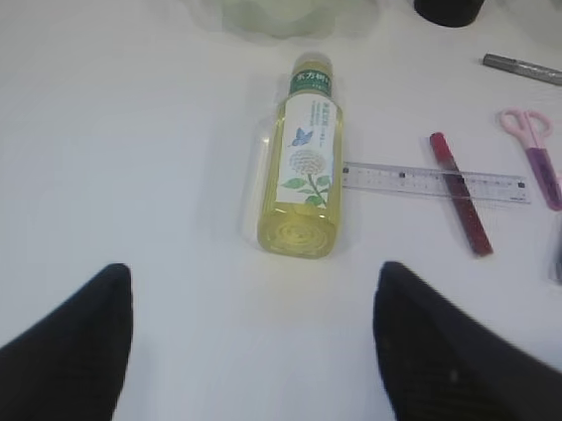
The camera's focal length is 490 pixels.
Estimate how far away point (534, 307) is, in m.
0.386
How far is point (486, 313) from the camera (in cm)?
38.0
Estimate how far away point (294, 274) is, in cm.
38.9
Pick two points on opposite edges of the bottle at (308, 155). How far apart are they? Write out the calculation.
True size ≈ 5.6 cm
Edges: (271, 149), (340, 161)
Size in pixels = √((340 − 271)² + (161 − 149)²) = 70 px
